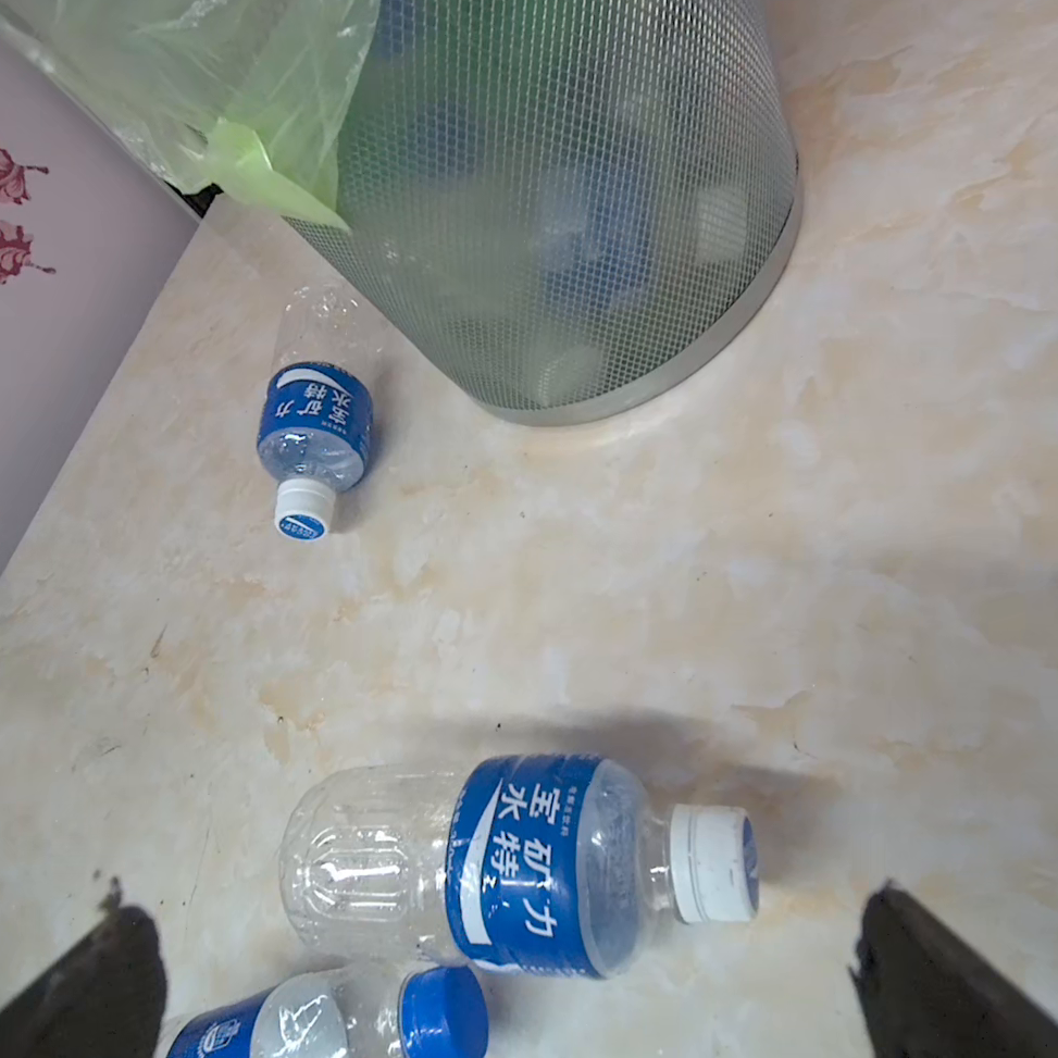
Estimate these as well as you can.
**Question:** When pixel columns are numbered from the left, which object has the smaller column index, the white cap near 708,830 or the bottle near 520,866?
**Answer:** the bottle

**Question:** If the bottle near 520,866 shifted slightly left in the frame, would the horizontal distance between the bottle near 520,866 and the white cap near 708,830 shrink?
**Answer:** no

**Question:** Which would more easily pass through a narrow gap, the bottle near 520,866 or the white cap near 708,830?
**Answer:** the white cap

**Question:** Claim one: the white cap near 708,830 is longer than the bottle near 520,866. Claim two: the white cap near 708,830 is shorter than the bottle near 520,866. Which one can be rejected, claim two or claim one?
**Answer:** claim one

